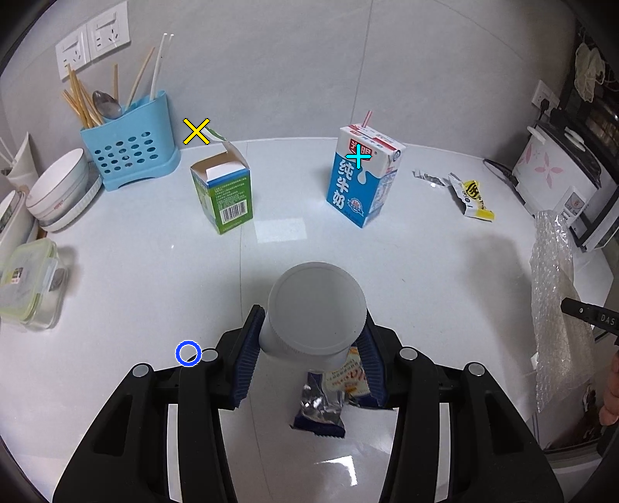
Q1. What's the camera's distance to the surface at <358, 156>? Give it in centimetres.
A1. Roughly 23.5cm

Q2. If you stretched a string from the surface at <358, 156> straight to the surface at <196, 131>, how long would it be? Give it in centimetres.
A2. Roughly 30.9cm

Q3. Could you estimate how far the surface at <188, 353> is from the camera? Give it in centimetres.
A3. Roughly 18.8cm

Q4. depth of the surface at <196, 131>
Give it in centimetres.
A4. Roughly 35.8cm

